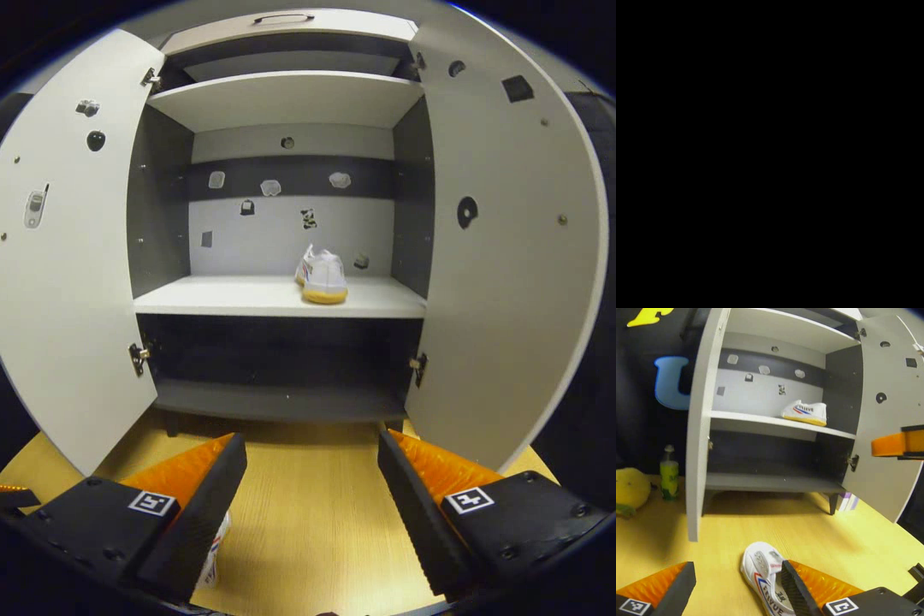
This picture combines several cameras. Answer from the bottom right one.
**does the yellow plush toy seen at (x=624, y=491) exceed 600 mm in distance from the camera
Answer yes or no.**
No.

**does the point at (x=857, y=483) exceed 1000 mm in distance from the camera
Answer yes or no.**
No.

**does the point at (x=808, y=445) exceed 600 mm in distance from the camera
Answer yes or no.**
Yes.

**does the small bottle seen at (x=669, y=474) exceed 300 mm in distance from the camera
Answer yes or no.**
Yes.

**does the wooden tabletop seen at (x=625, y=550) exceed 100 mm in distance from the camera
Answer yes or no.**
Yes.

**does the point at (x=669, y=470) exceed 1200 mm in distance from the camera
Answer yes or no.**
No.

